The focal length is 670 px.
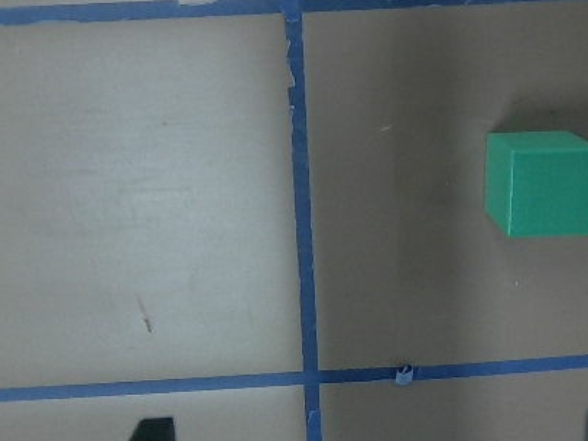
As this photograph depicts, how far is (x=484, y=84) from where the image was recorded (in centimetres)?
38.7

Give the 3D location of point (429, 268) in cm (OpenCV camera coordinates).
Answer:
(8.7, 3.0, 42.6)

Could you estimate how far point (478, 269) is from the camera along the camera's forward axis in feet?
1.398

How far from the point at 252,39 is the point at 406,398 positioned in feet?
0.844

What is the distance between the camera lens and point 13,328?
443 mm

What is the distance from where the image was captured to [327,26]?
378 mm

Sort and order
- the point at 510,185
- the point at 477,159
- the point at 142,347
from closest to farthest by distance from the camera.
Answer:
the point at 510,185 → the point at 477,159 → the point at 142,347

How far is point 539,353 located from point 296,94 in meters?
0.236

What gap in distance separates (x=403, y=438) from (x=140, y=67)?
0.301 meters

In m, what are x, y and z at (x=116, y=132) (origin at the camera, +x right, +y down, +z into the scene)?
(-0.105, -0.053, 0.400)

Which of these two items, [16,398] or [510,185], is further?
[16,398]

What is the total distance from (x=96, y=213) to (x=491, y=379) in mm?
281

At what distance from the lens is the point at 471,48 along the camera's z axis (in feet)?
1.249

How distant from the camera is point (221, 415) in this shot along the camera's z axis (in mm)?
463

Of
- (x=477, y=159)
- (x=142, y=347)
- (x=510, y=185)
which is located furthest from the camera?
(x=142, y=347)

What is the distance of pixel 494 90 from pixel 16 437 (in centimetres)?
38.8

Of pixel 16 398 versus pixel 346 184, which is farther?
pixel 16 398

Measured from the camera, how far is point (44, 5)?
0.377 m

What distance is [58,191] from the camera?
41.3 cm

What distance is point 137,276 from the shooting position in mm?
431

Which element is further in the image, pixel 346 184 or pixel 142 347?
pixel 142 347

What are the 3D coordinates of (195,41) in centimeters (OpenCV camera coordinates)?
(-5.6, -10.3, 38.2)

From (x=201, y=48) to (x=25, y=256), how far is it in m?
0.172
